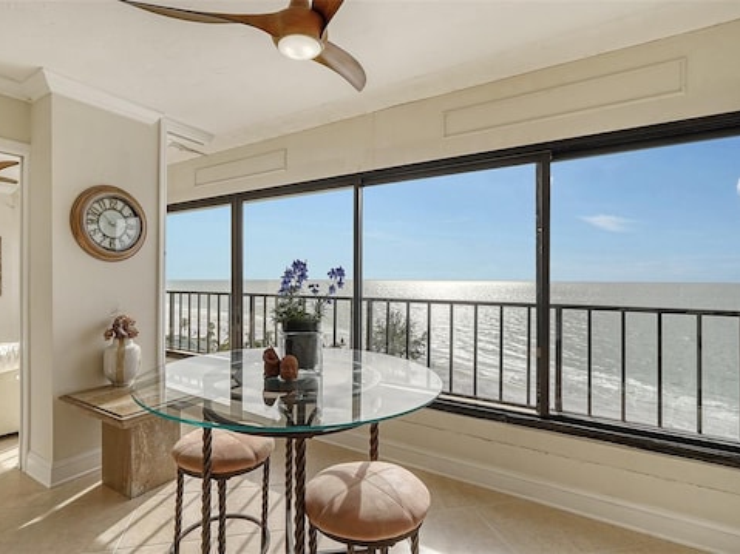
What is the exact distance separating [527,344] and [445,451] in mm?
945

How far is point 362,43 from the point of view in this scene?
229 cm

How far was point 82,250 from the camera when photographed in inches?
101

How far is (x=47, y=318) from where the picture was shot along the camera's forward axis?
2443mm

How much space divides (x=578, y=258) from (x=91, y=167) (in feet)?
10.3

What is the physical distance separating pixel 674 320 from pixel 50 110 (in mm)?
3921

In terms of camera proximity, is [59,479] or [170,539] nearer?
[170,539]

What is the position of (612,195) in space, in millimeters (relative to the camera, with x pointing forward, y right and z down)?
(2713, 1432, -490)

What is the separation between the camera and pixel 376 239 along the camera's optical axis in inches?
131

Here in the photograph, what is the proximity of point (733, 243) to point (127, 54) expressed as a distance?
11.1 ft

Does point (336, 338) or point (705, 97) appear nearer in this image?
point (705, 97)

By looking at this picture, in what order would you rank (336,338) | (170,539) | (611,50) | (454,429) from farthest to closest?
(336,338) → (454,429) → (611,50) → (170,539)

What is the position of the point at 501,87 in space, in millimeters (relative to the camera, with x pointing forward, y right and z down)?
(2691, 784, -1156)

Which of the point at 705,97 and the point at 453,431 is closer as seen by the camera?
the point at 705,97

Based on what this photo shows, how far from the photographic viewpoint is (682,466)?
227 cm

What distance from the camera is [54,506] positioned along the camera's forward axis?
2190 millimetres

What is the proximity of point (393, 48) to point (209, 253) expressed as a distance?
2.85m

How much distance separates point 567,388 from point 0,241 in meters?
6.54

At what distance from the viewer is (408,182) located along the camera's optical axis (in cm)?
319

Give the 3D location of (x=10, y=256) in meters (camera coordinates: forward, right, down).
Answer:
(5.18, -4.75, -0.27)

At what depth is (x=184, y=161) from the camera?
415cm

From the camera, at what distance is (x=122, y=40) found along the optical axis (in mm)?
2108

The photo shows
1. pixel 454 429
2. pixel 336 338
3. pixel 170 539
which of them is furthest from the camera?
pixel 336 338
